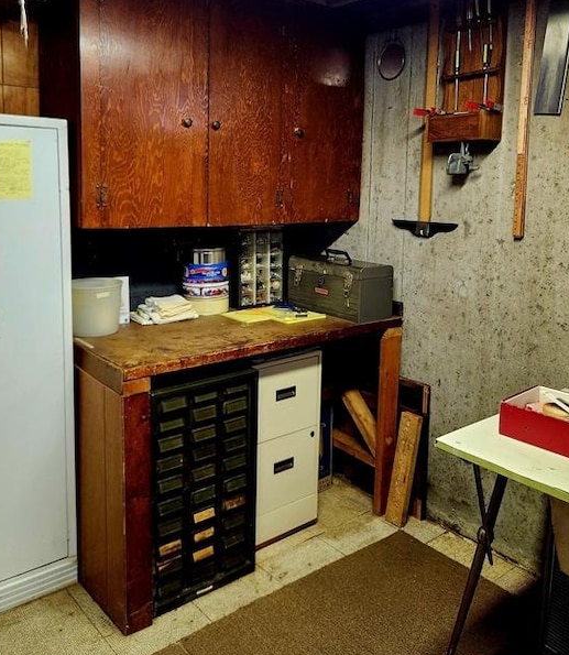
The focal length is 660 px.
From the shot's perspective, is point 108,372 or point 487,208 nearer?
point 108,372

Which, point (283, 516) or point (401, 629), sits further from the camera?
point (283, 516)

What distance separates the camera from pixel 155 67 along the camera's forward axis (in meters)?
2.48

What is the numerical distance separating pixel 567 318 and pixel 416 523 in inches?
47.4

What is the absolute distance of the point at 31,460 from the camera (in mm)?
2393

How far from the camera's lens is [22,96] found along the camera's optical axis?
2.57 m

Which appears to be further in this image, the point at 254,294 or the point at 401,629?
the point at 254,294

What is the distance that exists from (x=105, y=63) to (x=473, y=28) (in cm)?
148

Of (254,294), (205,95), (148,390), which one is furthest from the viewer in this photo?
(254,294)

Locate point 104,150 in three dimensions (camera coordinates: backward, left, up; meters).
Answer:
(-2.39, 0.66, 0.65)

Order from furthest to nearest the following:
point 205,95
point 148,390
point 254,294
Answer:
point 254,294 → point 205,95 → point 148,390

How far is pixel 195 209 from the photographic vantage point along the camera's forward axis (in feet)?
8.84

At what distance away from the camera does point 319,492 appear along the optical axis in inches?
134

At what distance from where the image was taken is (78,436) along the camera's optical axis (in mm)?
2517

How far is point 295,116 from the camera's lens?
9.74 feet

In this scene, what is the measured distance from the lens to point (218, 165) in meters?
2.74

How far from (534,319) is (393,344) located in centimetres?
67

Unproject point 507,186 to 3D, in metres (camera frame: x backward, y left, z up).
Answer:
(-2.68, -0.90, 0.57)

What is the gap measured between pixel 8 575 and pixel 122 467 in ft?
2.21

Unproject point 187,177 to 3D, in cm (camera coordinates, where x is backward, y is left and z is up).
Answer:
(-264, 39, 60)

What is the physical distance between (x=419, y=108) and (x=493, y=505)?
1.76 m

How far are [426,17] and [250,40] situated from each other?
2.60 ft

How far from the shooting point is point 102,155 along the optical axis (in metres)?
2.39
